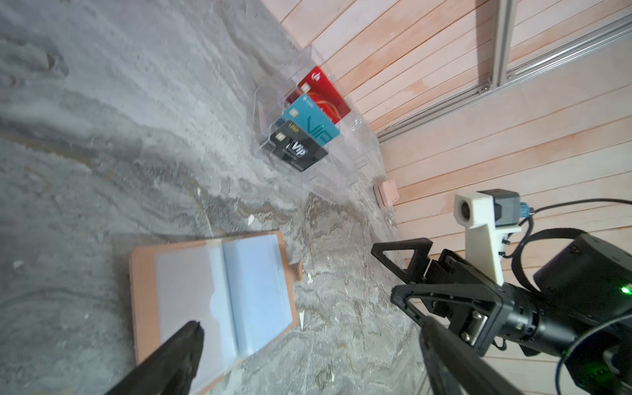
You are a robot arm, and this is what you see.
Q: How wide is the black card at column 295, row 147, for grasping purposes?
A: 5.0 cm
